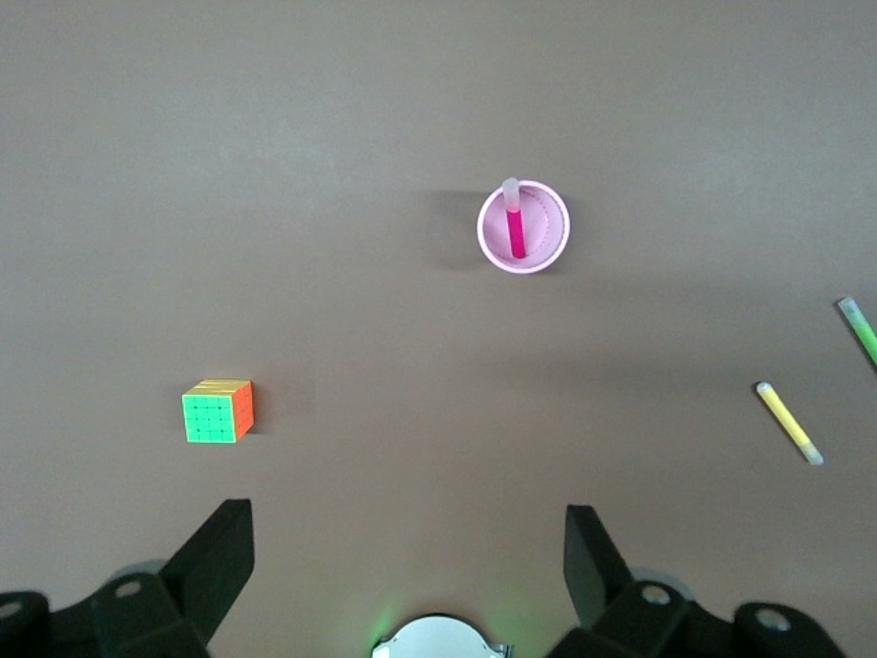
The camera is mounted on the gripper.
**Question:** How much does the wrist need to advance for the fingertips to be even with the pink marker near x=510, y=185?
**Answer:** 35.2 cm

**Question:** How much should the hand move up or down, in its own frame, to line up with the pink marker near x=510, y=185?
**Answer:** 17.2 cm up

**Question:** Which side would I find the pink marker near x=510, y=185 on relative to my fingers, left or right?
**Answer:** Right

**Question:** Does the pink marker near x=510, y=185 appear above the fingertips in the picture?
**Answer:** Yes

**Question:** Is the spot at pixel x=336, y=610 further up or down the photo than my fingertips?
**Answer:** Down

